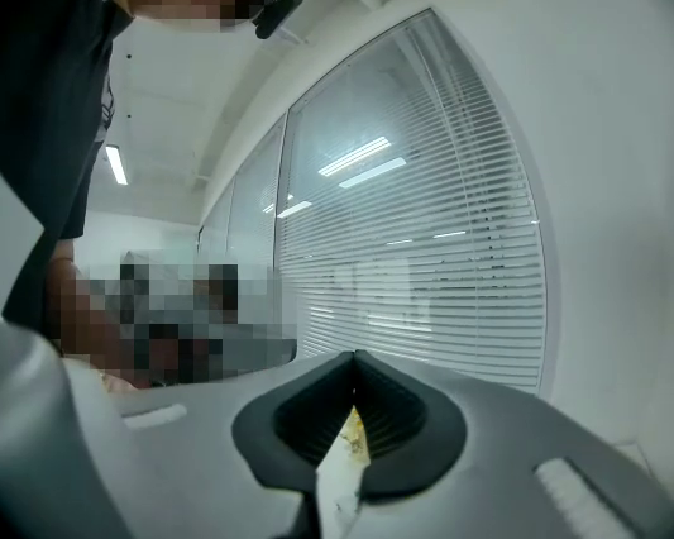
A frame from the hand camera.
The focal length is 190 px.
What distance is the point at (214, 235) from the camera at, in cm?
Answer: It's about 258.9 centimetres away.
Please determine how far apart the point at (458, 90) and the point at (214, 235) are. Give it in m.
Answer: About 3.113 metres.
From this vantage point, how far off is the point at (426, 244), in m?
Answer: I'd estimate 0.493 metres.
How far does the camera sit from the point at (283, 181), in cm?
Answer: Approximately 107.6 centimetres.
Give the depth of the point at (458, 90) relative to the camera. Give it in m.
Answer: Depth: 0.387 metres.
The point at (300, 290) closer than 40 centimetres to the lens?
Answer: Nope
